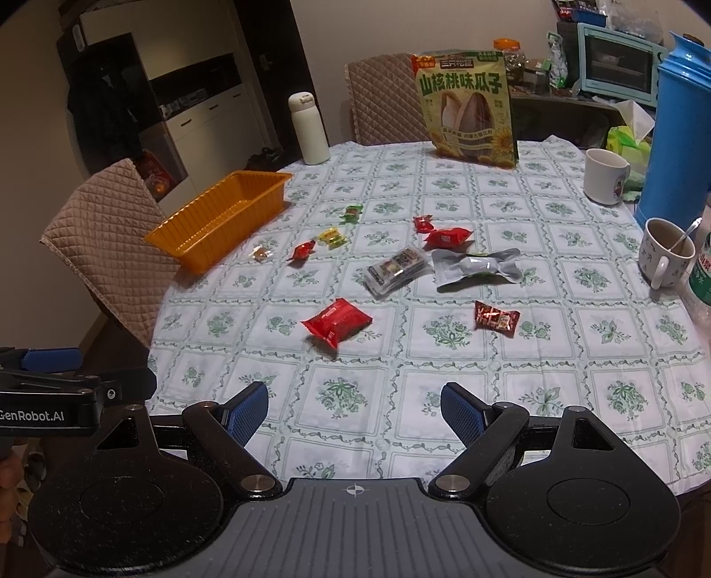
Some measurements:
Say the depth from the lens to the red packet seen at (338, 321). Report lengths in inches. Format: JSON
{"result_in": 14.3}
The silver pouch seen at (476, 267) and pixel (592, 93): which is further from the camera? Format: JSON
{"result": "pixel (592, 93)"}
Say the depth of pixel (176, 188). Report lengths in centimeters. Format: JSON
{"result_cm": 204.5}
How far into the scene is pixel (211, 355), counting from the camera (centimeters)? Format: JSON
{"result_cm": 40.2}
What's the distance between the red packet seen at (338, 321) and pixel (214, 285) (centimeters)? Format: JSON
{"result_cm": 26.2}
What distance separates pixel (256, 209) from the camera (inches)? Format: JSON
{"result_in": 22.2}
